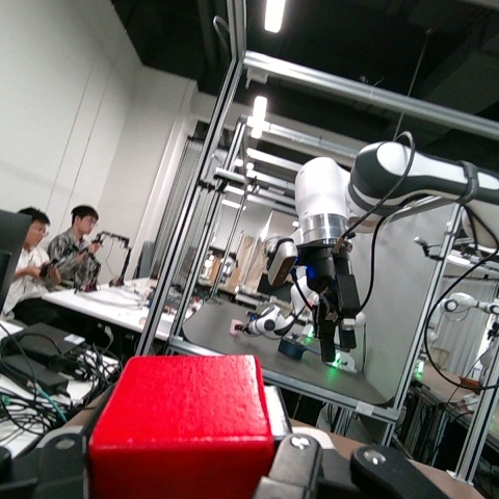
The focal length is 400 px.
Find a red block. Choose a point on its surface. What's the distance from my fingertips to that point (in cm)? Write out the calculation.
Where the fingertips would meet: at (193, 406), depth ~ 16.4 cm
Red block: at (181, 431), depth ~ 10.9 cm
Forward = object depth - fingertip depth = 10.9 - 16.4 = -5.5 cm
Right of the fingertips ~ 0.0 cm
Down from the fingertips ~ -1.4 cm
Straight-line distance = sqrt(forward**2 + right**2 + down**2) = sqrt((-5.5)**2 + 0.0**2 + (-1.4)**2) = 5.7 cm
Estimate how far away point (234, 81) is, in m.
1.47
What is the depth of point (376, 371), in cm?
240.4
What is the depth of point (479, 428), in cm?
135.1
